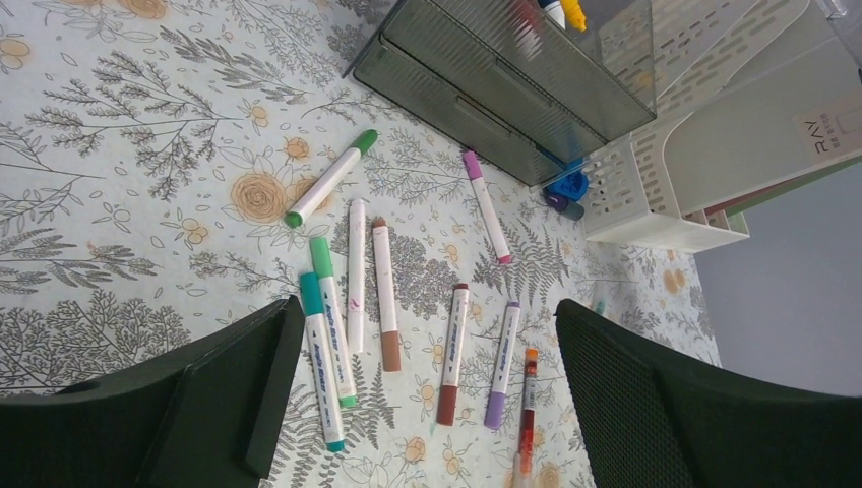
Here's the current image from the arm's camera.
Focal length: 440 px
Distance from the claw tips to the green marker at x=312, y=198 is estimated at 0.21 metres.
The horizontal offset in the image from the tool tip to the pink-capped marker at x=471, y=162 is 0.04 metres right.
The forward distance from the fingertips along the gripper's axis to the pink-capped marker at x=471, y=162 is 0.28 metres.
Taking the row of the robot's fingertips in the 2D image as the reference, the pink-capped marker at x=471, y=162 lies above it.
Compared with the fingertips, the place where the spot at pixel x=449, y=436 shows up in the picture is lower.
